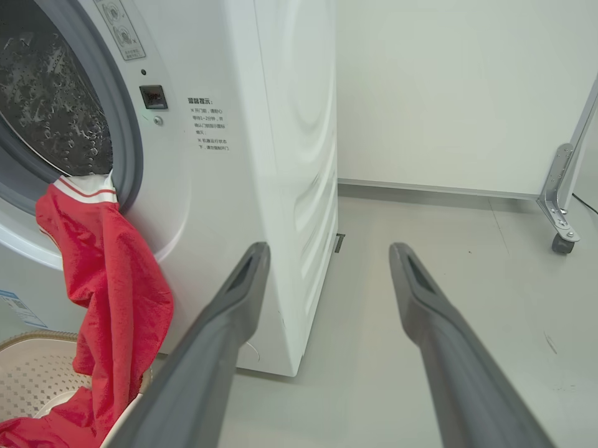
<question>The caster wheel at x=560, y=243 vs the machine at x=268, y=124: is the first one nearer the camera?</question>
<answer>no</answer>
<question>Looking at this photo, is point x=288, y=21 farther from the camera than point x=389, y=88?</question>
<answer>no</answer>
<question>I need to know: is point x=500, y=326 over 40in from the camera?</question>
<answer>no</answer>
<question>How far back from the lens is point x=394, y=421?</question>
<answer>The depth of point x=394, y=421 is 17.3in.</answer>
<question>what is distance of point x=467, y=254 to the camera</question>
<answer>From where the picture was taken, point x=467, y=254 is about 29.3in away.</answer>
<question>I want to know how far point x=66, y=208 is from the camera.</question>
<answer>The image puts point x=66, y=208 at a depth of 15.6in.</answer>
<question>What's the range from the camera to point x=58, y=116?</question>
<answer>Along the camera's viewing axis, point x=58, y=116 is 22.6in out.</answer>
